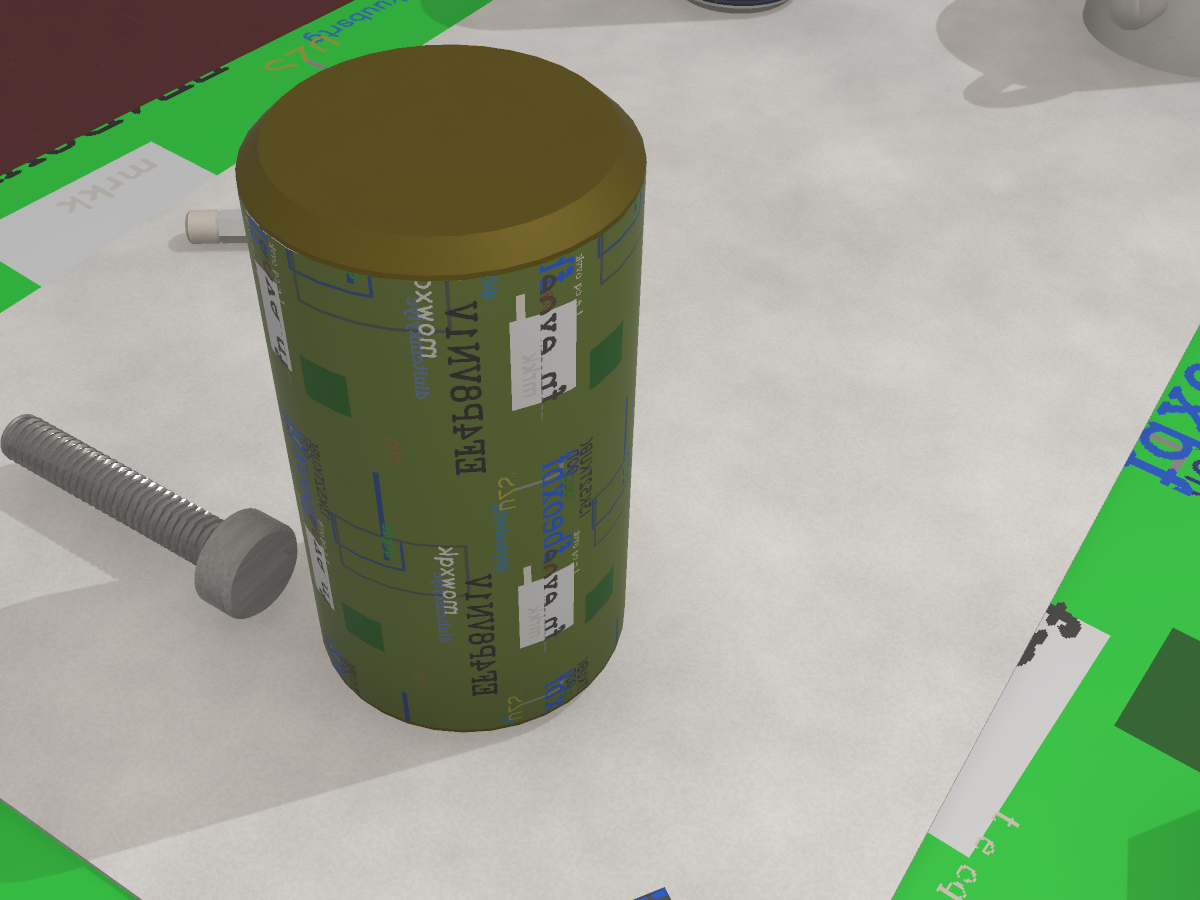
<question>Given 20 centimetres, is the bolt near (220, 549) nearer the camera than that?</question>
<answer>nope</answer>
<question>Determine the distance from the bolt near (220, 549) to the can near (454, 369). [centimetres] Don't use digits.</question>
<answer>ten centimetres</answer>
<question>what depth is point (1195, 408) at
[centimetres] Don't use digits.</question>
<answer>thirty-six centimetres</answer>
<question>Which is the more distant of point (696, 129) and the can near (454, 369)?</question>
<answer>point (696, 129)</answer>
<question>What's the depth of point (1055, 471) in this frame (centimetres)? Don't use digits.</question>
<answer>thirty-four centimetres</answer>
